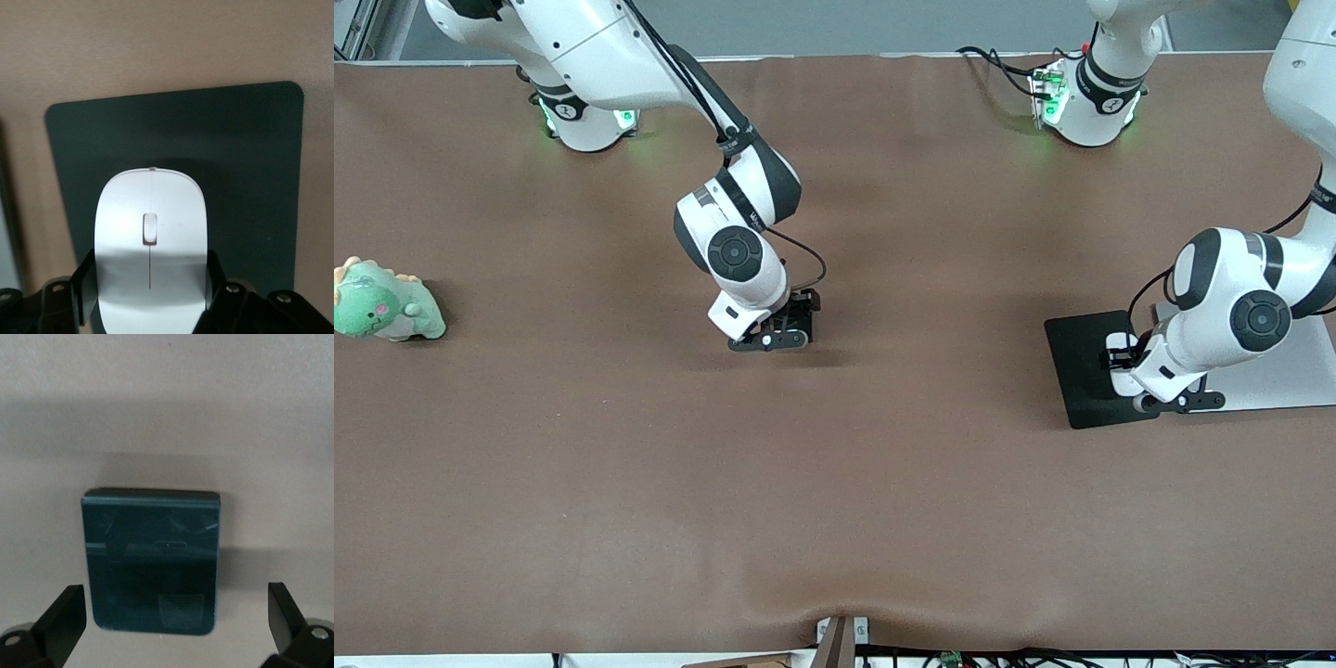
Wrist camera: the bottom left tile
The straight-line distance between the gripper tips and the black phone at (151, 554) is 1 inch.
